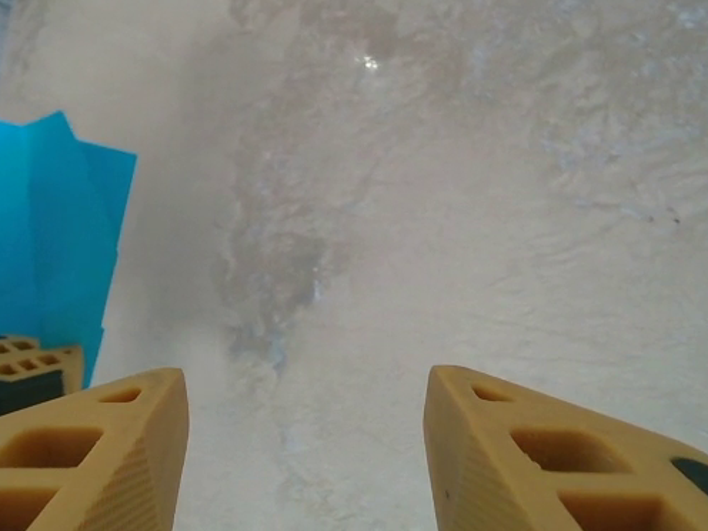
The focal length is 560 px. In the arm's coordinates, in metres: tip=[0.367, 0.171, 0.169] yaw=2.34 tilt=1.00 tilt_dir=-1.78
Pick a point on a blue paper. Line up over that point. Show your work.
Blue paper: at (42, 194)
Going straight down, the gripper lands at: (584, 380)
Offset right in the picture ≈ -0.215 m
Offset up in the picture ≈ 0.087 m
Picture right, in the arm's axes = (cos(yaw), sin(yaw)) = (cos(2.34), sin(2.34)) = (-0.696, 0.718)
Picture up, in the arm's axes = (-sin(yaw), cos(yaw)) = (-0.718, -0.696)
Move = offset right × picture right + offset up × picture up = -0.215 × (-0.696, 0.718) + 0.087 × (-0.718, -0.696) = (0.087, -0.215) m
New position = tip + move = (0.367, 0.171) + (0.087, -0.215) = (0.454, -0.044) m
Distance to move = √(0.087² + (-0.215)²) = 0.232 m
Lined up to begin with (within 0.02 m)? 0.232 ≥ 0.02, so no
